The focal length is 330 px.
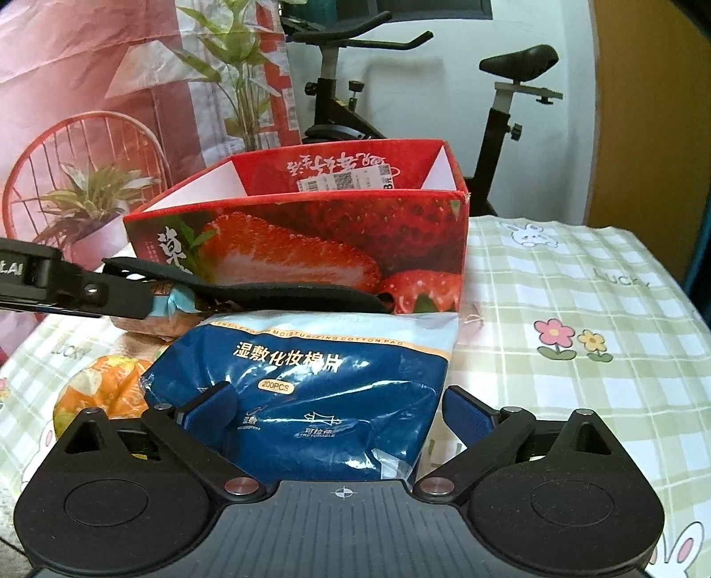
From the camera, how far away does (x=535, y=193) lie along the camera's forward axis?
1.06 meters

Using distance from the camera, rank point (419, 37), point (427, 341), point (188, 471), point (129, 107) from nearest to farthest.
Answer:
point (188, 471), point (427, 341), point (129, 107), point (419, 37)

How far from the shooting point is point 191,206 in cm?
24.0

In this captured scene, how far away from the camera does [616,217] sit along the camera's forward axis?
0.49 m

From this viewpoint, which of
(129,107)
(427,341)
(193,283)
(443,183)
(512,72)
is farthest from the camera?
(512,72)

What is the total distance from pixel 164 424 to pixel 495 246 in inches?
16.35

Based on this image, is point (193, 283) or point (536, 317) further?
point (536, 317)

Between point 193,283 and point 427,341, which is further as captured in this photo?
point 193,283

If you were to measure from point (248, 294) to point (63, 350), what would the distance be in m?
0.33

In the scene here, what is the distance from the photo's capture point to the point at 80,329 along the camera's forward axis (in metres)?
0.35

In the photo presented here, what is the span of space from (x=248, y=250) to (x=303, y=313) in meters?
0.10

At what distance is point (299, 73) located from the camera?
993 mm

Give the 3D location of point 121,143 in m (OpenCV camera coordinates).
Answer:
(-0.464, -0.357, 0.529)

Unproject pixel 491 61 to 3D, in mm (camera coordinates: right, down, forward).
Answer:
(422, -696, 655)

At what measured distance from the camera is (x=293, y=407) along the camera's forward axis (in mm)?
132

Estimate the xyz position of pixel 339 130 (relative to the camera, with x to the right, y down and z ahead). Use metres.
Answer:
(-0.002, -0.620, 1.026)

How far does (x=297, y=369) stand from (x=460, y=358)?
15.8cm

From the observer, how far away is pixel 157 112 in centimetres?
57.3

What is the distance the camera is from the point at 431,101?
41.32 inches

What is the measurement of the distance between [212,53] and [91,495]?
954 millimetres

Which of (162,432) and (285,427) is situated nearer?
(162,432)

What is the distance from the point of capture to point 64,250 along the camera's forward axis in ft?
1.59

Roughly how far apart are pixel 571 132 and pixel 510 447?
122.6 centimetres
